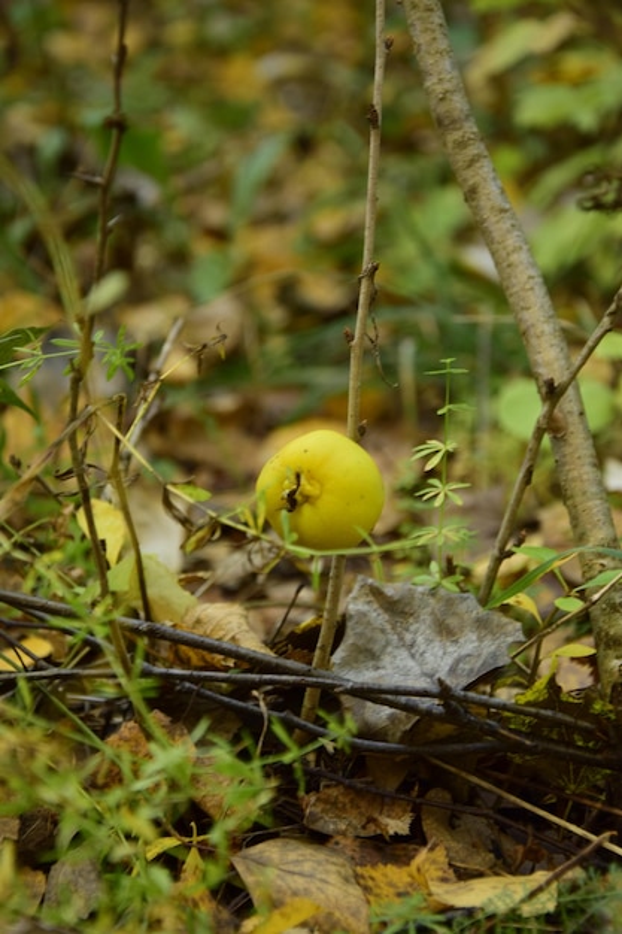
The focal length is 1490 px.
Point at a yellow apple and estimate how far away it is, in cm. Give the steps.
Pixel: (321, 491)
Opposite edges: (258, 476), (381, 506)
Apparent size = √((381 - 258)² + (506 - 476)²) = 127 px
True size ≈ 4.6 cm
Depth = focal length × true size / apparent size = 1490 × 4.6 / 127 = 54.0 cm
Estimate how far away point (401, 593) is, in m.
0.613
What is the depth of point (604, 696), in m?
0.584
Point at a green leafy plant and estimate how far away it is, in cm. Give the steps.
Pixel: (440, 490)
Opposite edges: (437, 582), (446, 358)
Apparent size = √((446 - 437)² + (582 - 358)²) = 224 px
True size ≈ 8.8 cm
Depth = focal length × true size / apparent size = 1490 × 8.8 / 224 = 58.5 cm
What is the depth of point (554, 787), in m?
0.586
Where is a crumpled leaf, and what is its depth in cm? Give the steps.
Pixel: (415, 646)
Opposite edges: (334, 670), (512, 619)
Apparent size = √((512 - 334)² + (670 - 619)²) = 185 px
True size ≈ 7.4 cm
Depth = focal length × true size / apparent size = 1490 × 7.4 / 185 = 59.6 cm
